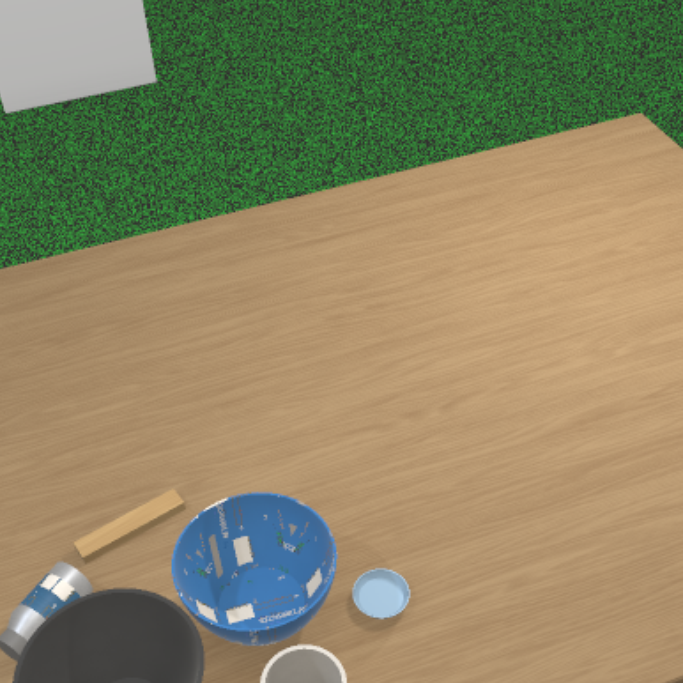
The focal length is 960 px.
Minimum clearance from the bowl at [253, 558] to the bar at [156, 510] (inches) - 3.2 inches
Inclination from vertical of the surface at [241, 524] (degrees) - 20 deg
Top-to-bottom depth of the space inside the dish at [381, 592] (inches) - 0.3 inches
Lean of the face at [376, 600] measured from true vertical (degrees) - 90 deg
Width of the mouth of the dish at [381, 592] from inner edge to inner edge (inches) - 2.0 inches
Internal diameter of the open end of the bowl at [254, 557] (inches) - 5.5 inches
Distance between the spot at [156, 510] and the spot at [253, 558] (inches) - 4.6 inches
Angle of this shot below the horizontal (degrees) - 43 deg
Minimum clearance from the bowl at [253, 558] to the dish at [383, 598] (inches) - 1.3 inches
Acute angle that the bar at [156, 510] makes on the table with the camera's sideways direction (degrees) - 36 deg
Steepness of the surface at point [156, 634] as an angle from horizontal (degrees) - 61 deg
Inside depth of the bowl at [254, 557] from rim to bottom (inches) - 3.0 inches
